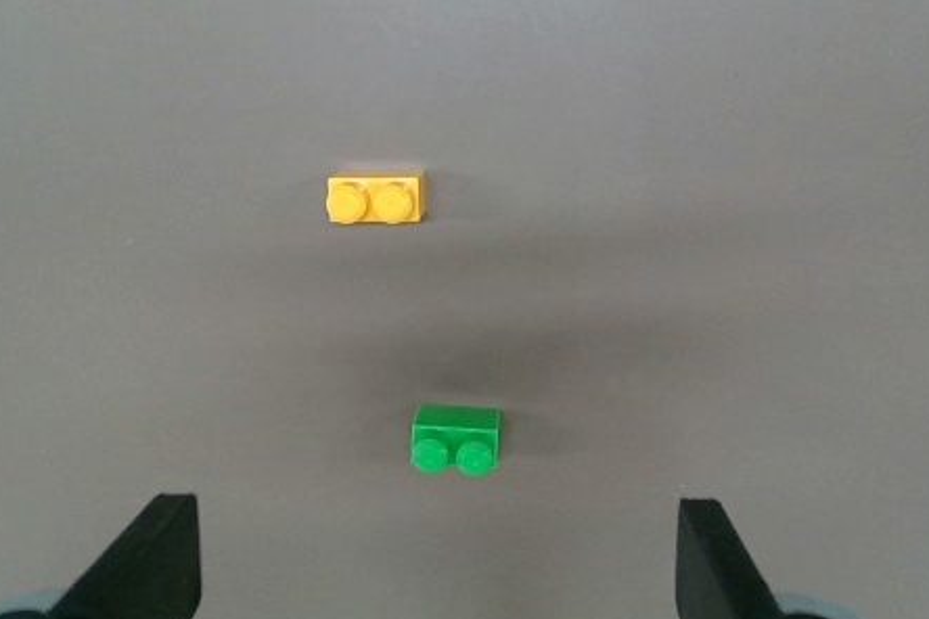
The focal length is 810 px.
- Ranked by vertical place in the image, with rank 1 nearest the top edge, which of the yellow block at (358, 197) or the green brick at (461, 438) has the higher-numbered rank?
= the green brick
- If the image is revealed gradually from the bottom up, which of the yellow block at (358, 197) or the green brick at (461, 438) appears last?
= the yellow block
